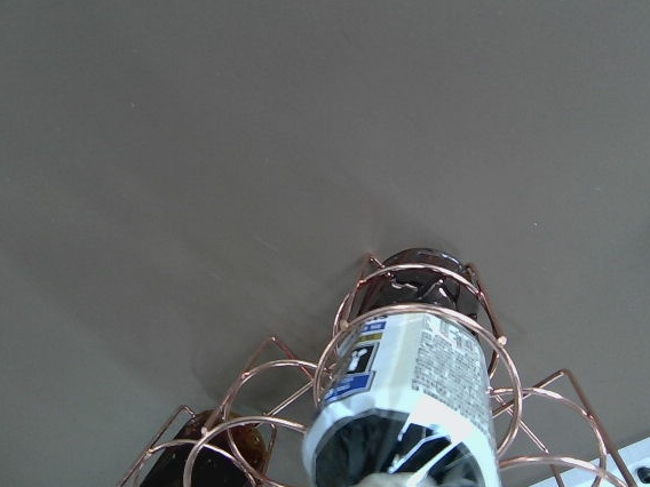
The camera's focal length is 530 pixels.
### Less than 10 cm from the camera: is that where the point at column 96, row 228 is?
No.

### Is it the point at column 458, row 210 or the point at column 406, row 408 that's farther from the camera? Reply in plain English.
That's the point at column 458, row 210.

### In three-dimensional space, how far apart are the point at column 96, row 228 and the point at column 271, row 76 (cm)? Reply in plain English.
It comes to 14.8 cm.

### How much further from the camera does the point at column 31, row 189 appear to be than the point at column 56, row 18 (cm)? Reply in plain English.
About 4.5 cm further away.

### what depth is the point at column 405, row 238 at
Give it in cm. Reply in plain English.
Maybe 31.9 cm.

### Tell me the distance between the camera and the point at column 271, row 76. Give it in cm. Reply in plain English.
Around 28.2 cm.

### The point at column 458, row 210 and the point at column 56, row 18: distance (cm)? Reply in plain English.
Straight line: 24.3 cm.

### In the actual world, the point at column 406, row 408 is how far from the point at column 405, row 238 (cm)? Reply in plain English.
It's about 16.1 cm.

